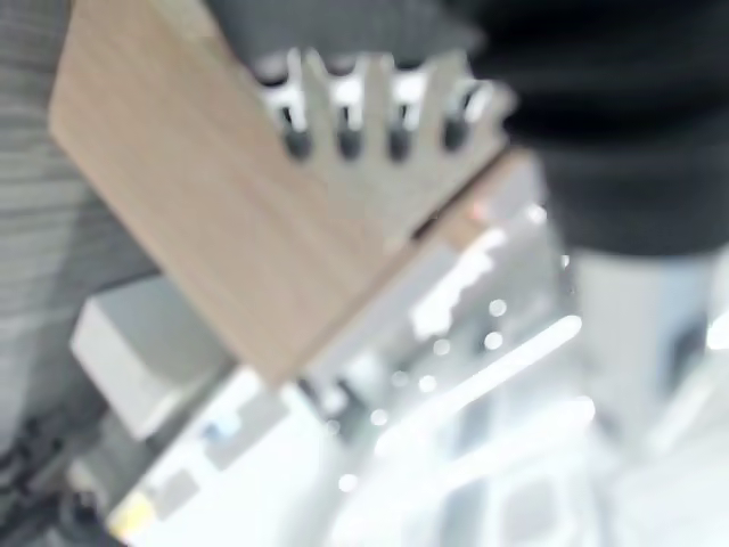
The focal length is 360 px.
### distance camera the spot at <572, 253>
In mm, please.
134 mm

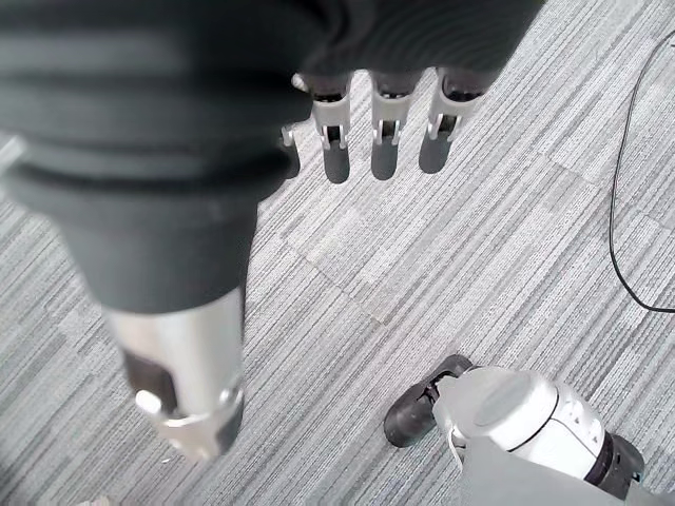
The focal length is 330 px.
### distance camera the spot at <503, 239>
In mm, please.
567 mm

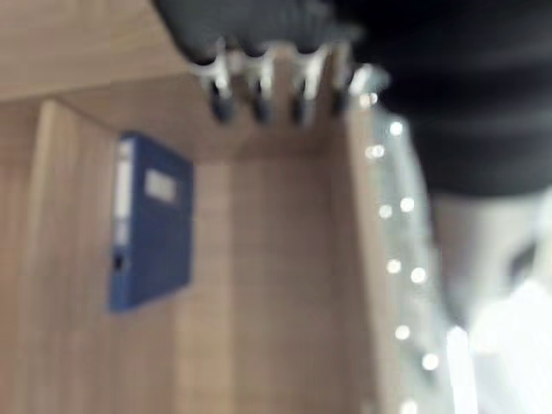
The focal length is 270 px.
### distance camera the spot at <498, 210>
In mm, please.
174 mm

